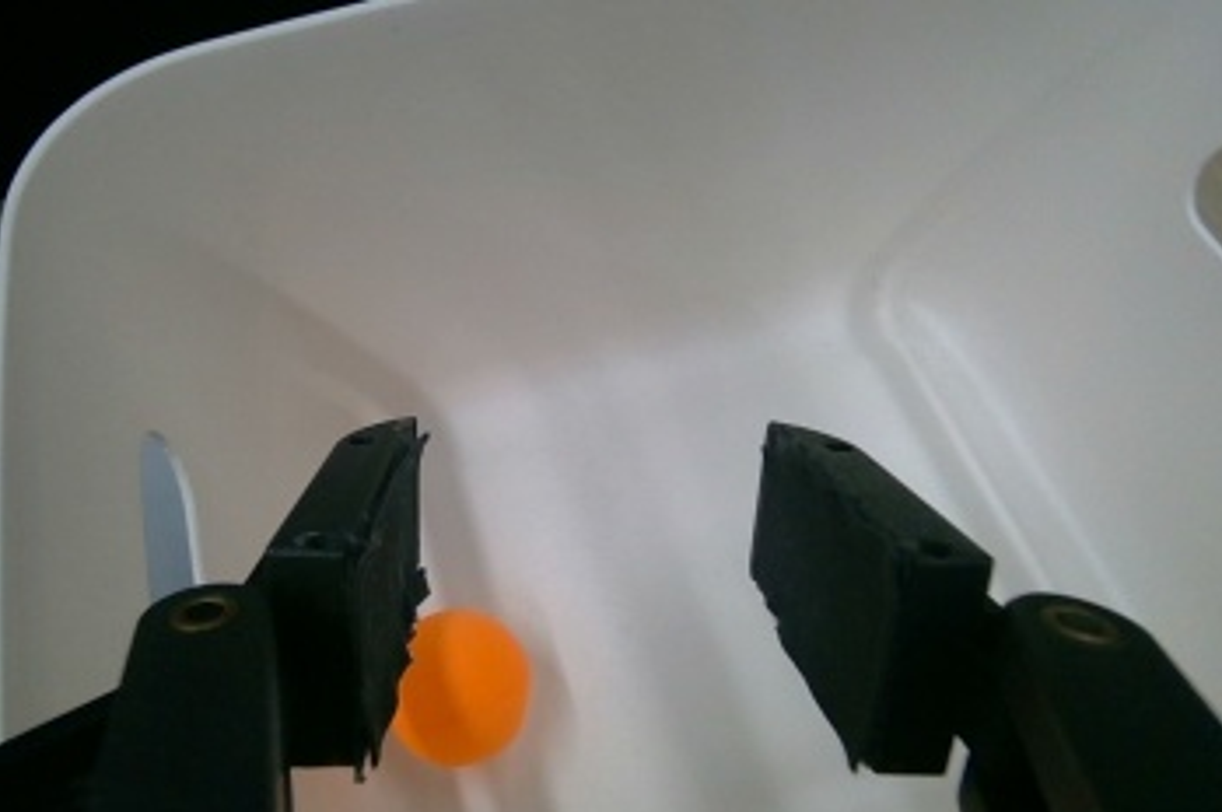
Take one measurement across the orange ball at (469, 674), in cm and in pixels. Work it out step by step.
True size ≈ 4.2 cm
Edge pixels: (446, 768), (484, 615)
Apparent size = √((484 - 446)² + (768 - 615)²) = 158 px
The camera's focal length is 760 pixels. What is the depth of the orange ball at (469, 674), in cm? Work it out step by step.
Distance = focal length · true size / apparent size = 760 · 4.2 / 158 = 20.2 cm
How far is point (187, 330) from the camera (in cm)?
16.6
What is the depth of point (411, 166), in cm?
17.3
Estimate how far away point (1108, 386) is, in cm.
21.6
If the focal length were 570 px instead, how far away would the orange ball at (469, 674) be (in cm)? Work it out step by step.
Distance = focal length · true size / apparent size = 570 · 4.2 / 158 = 15.2 cm
